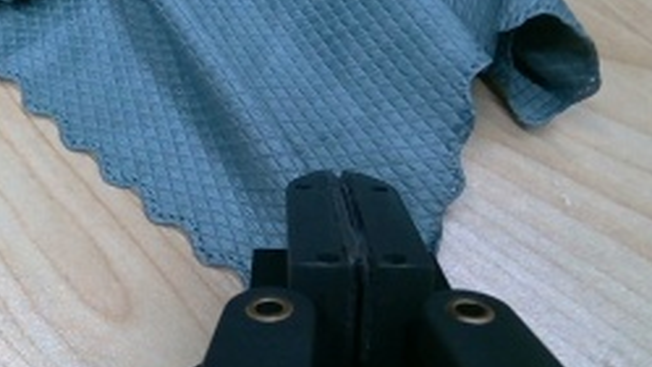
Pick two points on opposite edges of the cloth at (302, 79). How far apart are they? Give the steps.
Actual size ≈ 12.4 cm
Edge pixels: (11, 79), (598, 79)
Size in pixels = 598 - 11 = 587 px
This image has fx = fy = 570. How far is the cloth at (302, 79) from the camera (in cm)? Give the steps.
Depth = focal length * actual size / size in pixels = 570 * 12.4 / 587 = 12.0 cm
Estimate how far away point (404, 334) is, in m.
0.074
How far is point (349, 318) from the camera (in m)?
0.076
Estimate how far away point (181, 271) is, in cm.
11.2
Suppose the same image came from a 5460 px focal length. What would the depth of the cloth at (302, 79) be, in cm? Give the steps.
Depth = focal length * actual size / size in pixels = 5460 * 12.4 / 587 = 115.3 cm
